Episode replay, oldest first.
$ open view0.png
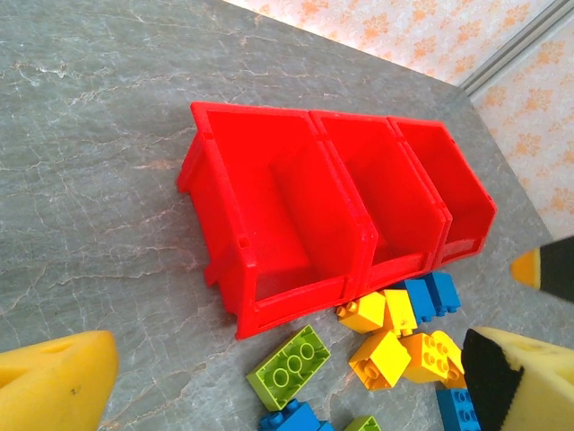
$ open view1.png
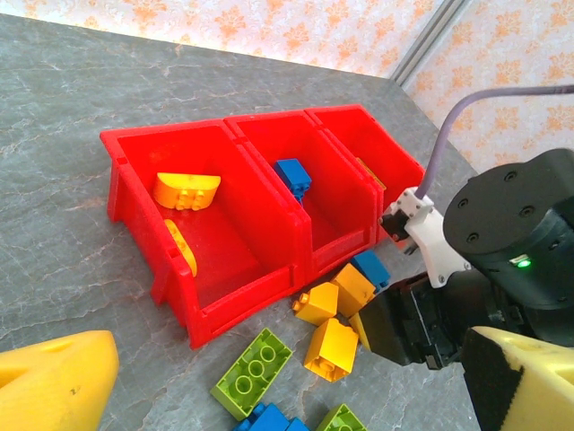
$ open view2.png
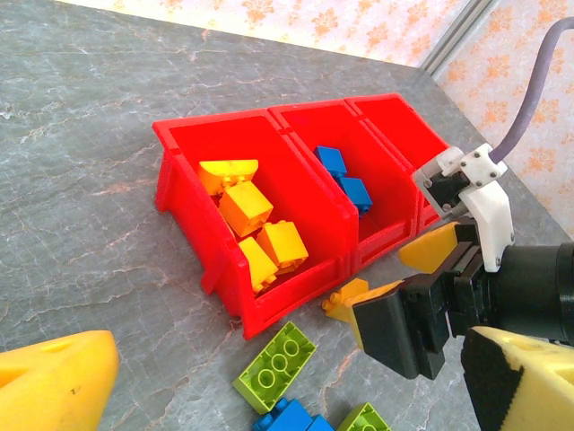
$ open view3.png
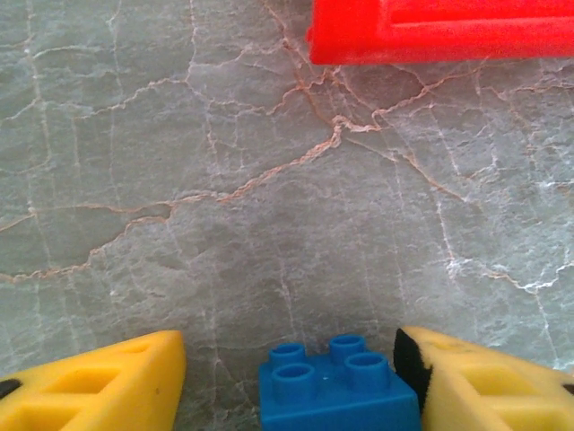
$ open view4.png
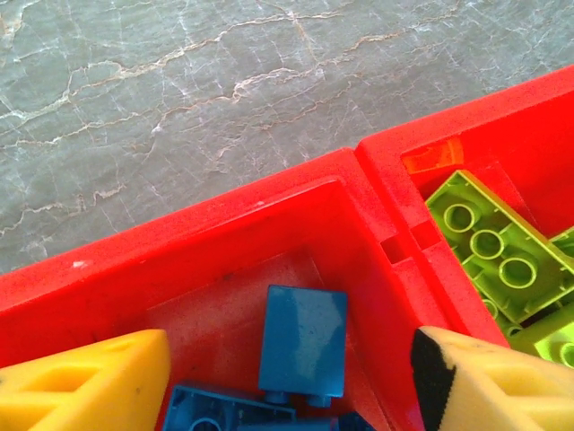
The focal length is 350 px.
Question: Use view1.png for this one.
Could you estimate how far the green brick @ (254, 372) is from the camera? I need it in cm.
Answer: Depth: 28.0 centimetres.

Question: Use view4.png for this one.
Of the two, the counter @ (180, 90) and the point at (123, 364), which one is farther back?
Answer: The counter @ (180, 90) sits farther back.

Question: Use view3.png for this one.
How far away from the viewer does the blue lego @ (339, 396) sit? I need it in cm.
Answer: Depth: 7.1 centimetres.

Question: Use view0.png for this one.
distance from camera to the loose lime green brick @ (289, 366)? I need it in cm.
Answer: 28.1 centimetres from the camera.

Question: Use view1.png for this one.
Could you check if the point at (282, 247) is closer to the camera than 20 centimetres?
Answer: No.

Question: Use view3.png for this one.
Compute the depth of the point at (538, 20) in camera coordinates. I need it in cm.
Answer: It's 7.4 centimetres away.

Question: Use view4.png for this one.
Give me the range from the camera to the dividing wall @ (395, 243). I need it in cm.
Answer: Somewhere near 10.0 centimetres.

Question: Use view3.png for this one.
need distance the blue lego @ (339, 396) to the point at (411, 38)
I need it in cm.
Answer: Best guess: 7.6 centimetres.

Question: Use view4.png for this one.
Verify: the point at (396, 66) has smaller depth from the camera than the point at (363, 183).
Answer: No.

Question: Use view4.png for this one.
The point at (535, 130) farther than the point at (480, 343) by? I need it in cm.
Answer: The point at (535, 130) is 6.3 centimetres farther back.

